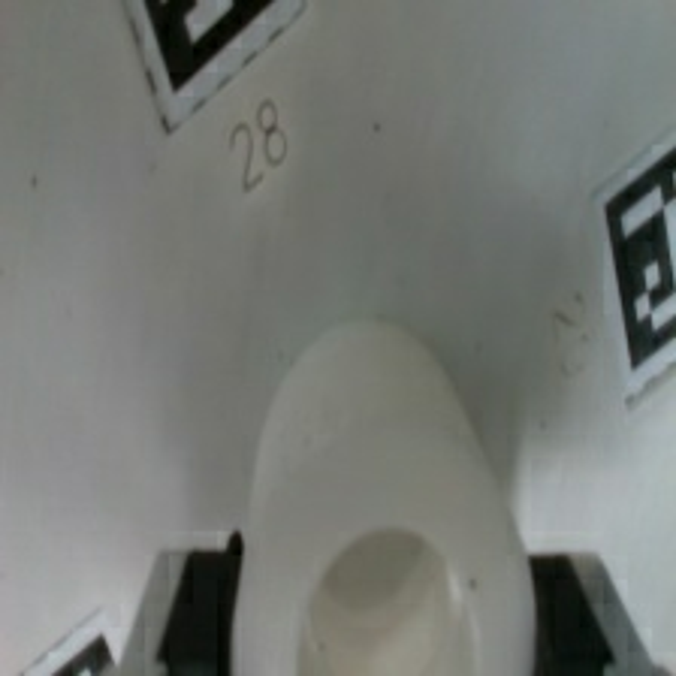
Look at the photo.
Estimate how far the point at (556, 270) lies from the point at (40, 393) in the physical scene. Use m. Just the number.
Answer: 0.102
Can you tell if the point at (4, 493) is more than 0.04 m away from the camera?
Answer: Yes
Give the 3D distance separating the point at (442, 92) and the point at (4, 493). Use m. Just the number.
Answer: 0.096
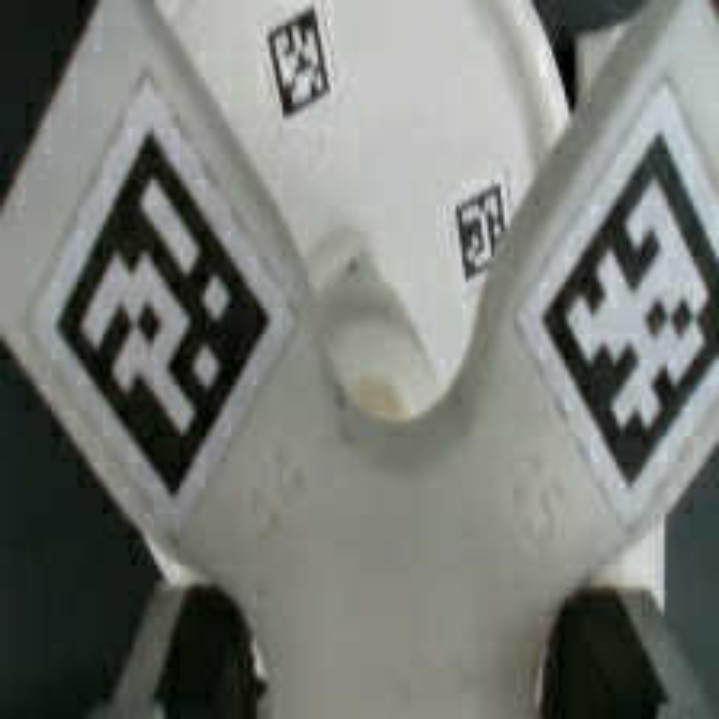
Estimate how far the disc at (402, 113) lies from the point at (329, 85) in the physical scene. Use m. Just the number.
Answer: 0.032
Can you tell if the disc at (402, 113) is more than 0.12 m away from the camera?
Answer: Yes
Give the 3D distance separating the point at (290, 287) and the point at (492, 678). Use m. Just the number.
Answer: 0.046
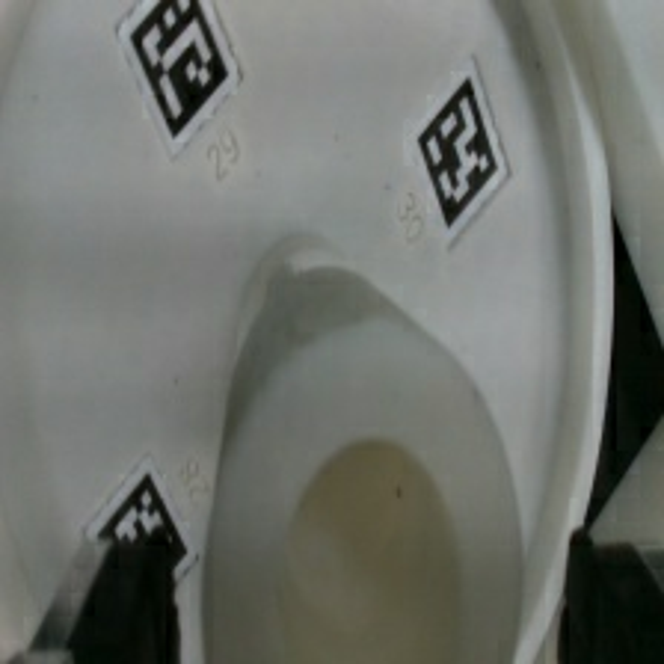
Estimate how far the point at (484, 493) lies from the disc at (312, 134) in the physical scene. Use m. Just the number.
Answer: 0.098
Can you tell if the point at (182, 312) is more than 0.2 m away from the camera?
Answer: No
Give the 3D distance separating the point at (111, 57) and the point at (182, 312). Use m. Just the number.
Answer: 0.046
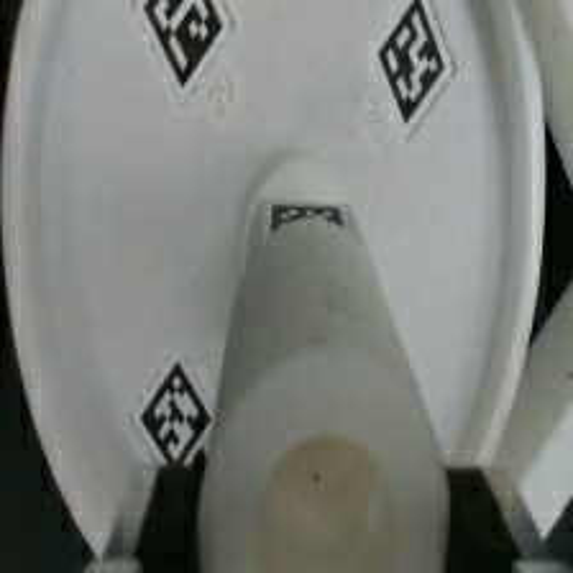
Estimate how far the point at (78, 477) lies from the disc at (154, 231) in the physical scene. Use m. Just the number.
Answer: 0.060
Can you tell if the disc at (154, 231) is more than 0.095 m away from the camera?
Answer: Yes
Give the 3D distance separating the point at (195, 448) and the point at (101, 241). Use m. Just the number.
Answer: 0.060
